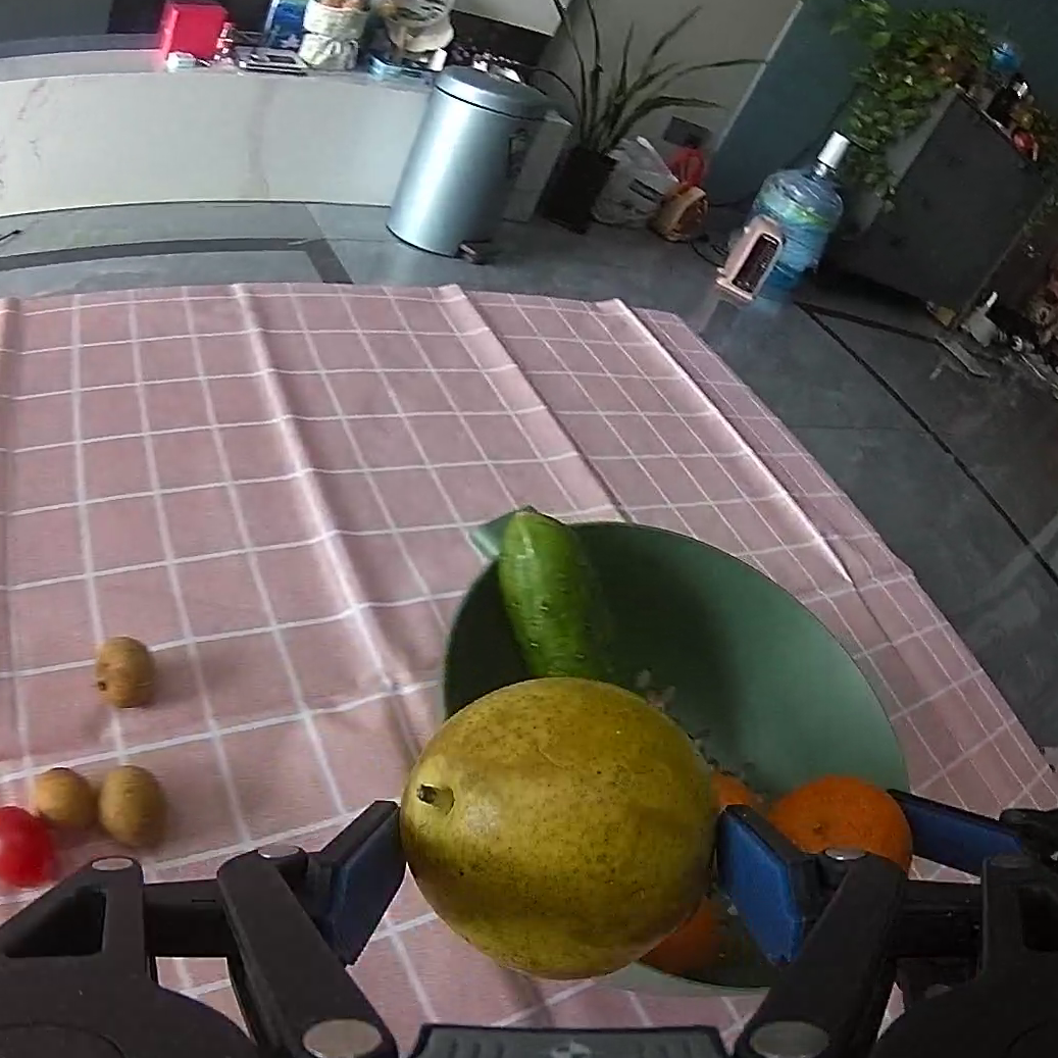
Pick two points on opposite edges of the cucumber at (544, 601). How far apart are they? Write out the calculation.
Real span ≈ 3.2 cm
Edges: (507, 611), (597, 587)
Apparent span = sqrt((597 - 507)^2 + (611 - 587)^2) = 93 px
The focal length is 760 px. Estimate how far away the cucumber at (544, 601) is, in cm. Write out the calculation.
Depth = focal length * real span / apparent span = 760 * 3.2 / 93 = 26.2 cm
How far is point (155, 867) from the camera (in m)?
0.230
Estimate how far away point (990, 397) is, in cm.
276.3
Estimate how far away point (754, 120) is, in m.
2.059
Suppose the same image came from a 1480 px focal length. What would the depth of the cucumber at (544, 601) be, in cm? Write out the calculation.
Depth = focal length * real span / apparent span = 1480 * 3.2 / 93 = 50.9 cm
